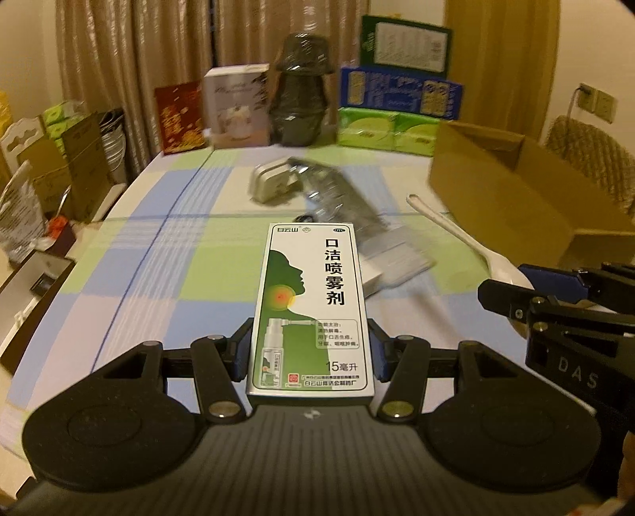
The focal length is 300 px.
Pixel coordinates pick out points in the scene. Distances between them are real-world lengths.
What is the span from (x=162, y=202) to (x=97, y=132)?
101.9cm

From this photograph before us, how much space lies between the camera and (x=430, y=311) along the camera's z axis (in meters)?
0.286

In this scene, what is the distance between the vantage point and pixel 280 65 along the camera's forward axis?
50.7 cm

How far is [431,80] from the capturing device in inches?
20.14

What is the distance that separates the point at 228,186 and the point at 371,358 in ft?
1.421

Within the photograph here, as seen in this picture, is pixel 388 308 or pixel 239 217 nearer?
pixel 388 308

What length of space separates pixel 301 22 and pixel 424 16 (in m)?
0.756

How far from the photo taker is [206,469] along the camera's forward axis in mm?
41

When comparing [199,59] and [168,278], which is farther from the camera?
[199,59]

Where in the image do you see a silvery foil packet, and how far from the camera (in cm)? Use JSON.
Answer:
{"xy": [341, 199], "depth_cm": 36.1}

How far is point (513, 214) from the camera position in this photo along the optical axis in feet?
0.892

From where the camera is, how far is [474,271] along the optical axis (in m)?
0.335

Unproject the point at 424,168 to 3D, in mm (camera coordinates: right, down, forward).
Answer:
(232, -175, 565)

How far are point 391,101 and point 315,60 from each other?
18.1 centimetres

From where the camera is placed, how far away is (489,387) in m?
0.060

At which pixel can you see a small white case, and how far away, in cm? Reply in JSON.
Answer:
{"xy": [271, 183], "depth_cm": 41.4}

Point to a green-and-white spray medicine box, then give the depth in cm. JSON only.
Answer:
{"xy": [312, 305], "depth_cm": 13.9}

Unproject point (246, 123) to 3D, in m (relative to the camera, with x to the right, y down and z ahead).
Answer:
(-0.141, -0.278, 0.583)

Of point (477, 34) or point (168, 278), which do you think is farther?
point (477, 34)

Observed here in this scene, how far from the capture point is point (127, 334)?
248mm
